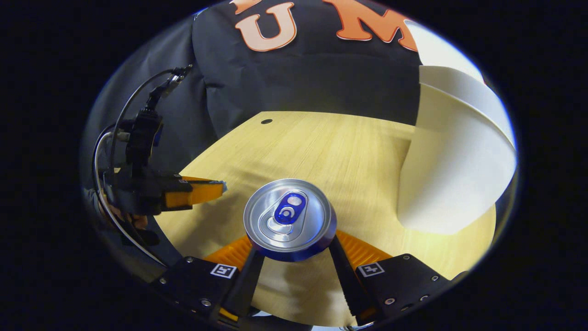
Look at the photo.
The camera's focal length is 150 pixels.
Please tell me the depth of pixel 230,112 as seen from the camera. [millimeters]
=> 828 millimetres.
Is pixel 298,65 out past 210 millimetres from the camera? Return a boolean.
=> True
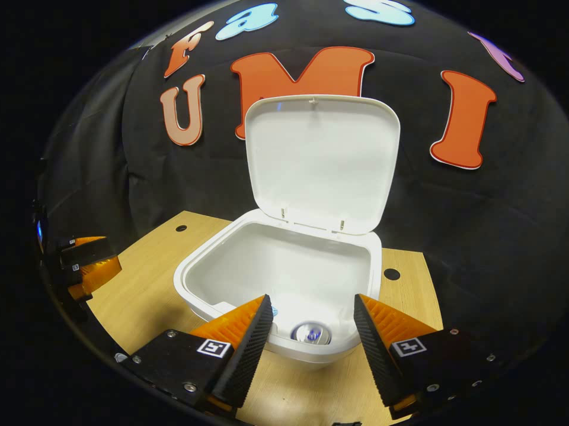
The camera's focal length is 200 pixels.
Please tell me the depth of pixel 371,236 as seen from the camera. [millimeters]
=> 236 millimetres.
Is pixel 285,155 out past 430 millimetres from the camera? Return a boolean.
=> False
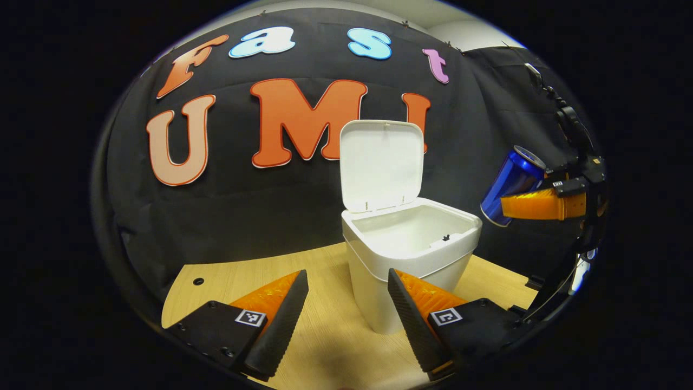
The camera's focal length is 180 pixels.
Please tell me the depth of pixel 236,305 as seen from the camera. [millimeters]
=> 69 millimetres.
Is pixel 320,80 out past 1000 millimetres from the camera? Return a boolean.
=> False
